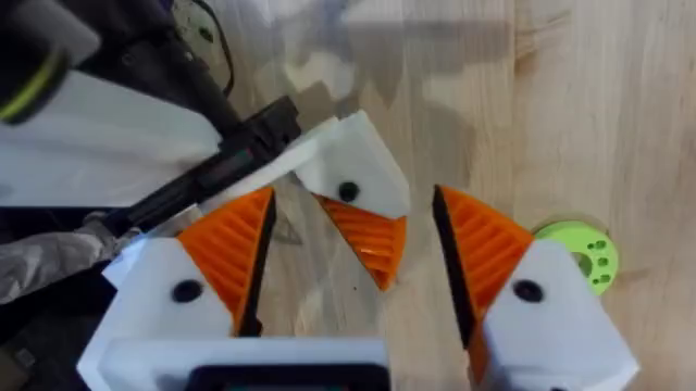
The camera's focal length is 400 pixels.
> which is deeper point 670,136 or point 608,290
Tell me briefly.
Point 608,290 is the more distant one.
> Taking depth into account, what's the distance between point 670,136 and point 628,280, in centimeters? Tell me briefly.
My estimate is 15.0 cm.
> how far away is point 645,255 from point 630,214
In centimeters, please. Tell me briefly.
Looks like 5.1 cm.
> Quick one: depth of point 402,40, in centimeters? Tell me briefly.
That's 34.1 cm.
